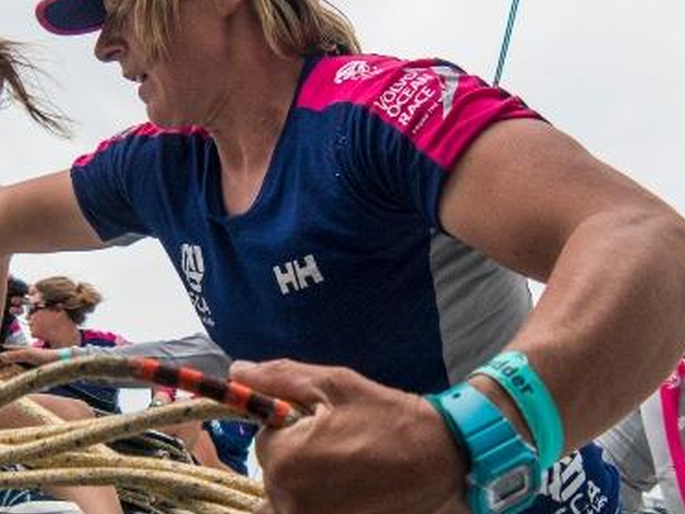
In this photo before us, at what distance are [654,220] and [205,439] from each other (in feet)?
14.8

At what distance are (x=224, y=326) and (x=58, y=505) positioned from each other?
0.76 metres

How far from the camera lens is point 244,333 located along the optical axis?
1.57m

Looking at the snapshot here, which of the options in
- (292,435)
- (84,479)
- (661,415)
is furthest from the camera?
(661,415)

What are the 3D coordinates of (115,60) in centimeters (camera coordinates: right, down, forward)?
(-37, -32, 172)

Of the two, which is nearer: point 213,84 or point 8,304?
point 213,84

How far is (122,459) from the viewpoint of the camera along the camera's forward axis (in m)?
1.22

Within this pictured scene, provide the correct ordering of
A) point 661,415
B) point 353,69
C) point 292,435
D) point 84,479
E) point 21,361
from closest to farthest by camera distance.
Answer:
point 292,435
point 84,479
point 353,69
point 21,361
point 661,415

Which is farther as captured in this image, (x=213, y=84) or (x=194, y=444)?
(x=194, y=444)

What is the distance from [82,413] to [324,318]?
1.74 m

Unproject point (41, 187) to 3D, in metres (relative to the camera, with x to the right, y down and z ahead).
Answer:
(-0.55, -0.13, 1.94)

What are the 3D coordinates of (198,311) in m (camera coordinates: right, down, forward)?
(-0.23, 0.09, 1.69)

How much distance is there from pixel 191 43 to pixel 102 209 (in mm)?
394

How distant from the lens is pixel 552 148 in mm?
1066

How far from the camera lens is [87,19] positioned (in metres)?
1.81

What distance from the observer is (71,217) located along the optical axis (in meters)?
1.90

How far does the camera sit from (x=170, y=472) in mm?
1231

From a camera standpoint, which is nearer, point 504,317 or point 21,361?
point 504,317

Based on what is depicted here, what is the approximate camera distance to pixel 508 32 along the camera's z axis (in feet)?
8.08

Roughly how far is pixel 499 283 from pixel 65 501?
132cm

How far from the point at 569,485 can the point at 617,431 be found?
11.6 feet

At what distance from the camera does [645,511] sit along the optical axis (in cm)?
745

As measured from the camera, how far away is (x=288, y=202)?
1.41 meters
